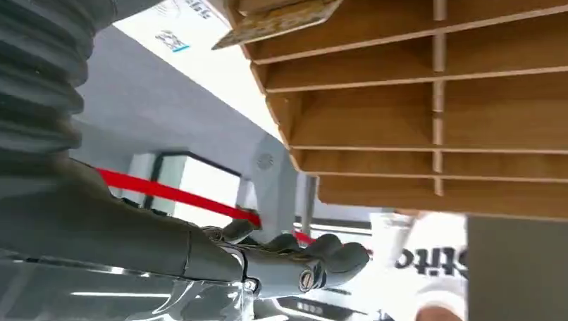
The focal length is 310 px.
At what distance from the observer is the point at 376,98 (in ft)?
0.711

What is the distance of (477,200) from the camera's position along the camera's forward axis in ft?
0.688

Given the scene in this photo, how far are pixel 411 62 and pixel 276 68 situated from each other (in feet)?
0.265

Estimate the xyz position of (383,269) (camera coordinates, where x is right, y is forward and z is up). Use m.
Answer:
(0.305, 0.925, -0.337)

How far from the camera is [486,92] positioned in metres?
0.188

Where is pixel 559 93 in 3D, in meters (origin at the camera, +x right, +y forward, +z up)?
(0.160, 0.173, 0.039)

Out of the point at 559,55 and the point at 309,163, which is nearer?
the point at 559,55

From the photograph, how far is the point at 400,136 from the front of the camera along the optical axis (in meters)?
0.198

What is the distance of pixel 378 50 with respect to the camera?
0.174 m

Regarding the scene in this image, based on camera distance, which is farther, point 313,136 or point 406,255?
point 406,255

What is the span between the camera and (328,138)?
0.714 ft

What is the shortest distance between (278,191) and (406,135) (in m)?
1.281

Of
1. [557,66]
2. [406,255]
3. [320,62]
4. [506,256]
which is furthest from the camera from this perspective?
[406,255]

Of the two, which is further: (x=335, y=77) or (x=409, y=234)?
(x=409, y=234)

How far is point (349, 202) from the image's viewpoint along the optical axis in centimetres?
25.0

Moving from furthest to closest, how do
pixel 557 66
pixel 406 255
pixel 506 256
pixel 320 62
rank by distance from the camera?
pixel 406 255 → pixel 506 256 → pixel 320 62 → pixel 557 66

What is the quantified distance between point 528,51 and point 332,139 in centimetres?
11.6

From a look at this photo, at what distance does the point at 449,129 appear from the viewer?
0.187 metres

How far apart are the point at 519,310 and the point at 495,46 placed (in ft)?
0.780

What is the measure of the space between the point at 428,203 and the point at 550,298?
0.496ft

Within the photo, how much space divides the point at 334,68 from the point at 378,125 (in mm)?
53

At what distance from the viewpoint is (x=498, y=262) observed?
282 millimetres

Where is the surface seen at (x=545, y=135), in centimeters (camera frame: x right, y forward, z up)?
(14.7, 16.7, 1.4)
